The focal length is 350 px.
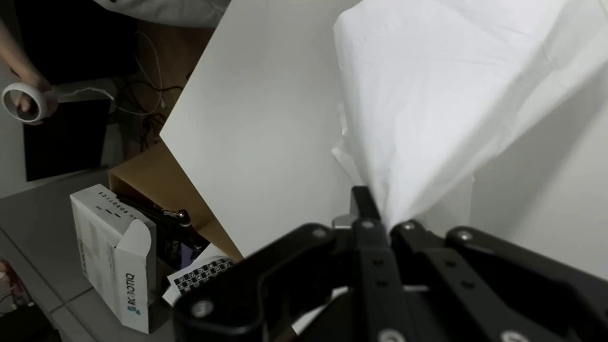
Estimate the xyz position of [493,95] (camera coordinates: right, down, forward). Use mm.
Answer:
(78, -32, 145)

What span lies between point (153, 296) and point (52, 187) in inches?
41.98

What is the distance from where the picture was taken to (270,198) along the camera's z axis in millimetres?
448

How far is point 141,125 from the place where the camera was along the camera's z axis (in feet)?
6.114

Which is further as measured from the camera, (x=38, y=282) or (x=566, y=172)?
(x=38, y=282)

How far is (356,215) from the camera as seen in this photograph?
14.6 cm

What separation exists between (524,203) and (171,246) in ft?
3.822

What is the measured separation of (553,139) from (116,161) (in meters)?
2.267

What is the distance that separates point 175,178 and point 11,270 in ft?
2.954

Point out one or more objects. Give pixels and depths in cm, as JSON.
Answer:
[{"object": "white box", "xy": [114, 257], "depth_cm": 114.7}, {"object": "cardboard box", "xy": [161, 175], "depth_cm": 123.1}, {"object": "held tissue", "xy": [427, 94], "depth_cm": 15.0}]

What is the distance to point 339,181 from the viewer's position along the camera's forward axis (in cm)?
37.5

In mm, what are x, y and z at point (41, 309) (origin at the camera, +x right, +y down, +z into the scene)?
(-1024, 530, 1351)

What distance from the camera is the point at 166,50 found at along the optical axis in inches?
60.63

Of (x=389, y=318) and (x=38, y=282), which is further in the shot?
(x=38, y=282)

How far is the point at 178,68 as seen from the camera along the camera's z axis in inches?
60.66

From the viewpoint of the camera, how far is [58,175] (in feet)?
6.069

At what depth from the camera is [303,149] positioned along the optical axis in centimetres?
38.8

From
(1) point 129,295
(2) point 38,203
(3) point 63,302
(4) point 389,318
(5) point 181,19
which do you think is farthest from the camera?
(2) point 38,203
